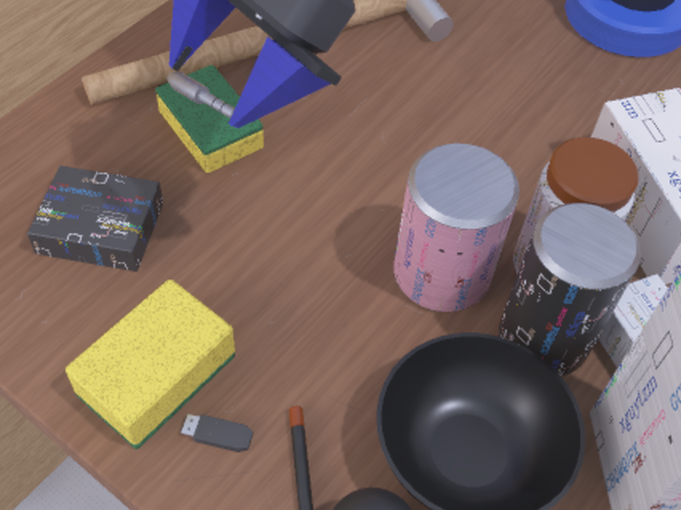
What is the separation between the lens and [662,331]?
497mm

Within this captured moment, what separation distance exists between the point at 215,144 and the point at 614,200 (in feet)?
1.02

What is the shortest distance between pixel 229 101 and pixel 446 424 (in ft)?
1.06

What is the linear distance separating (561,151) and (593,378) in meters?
0.16

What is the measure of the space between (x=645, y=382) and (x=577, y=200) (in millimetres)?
127

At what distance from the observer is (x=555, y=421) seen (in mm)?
584

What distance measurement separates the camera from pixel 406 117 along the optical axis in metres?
0.77

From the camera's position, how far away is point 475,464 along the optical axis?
588mm

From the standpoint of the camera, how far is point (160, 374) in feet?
1.89

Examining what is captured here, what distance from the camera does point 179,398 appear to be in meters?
0.59

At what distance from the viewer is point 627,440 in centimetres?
55.0

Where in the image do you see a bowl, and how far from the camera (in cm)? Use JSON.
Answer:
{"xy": [480, 429], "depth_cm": 60.3}

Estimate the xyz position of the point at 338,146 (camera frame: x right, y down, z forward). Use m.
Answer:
(-0.002, -0.092, 0.751)

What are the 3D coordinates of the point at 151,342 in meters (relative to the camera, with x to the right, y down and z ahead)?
(-0.127, 0.059, 0.589)

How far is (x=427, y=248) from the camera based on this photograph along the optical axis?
602 millimetres

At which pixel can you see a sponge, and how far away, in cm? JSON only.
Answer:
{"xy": [207, 123], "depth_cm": 72.1}
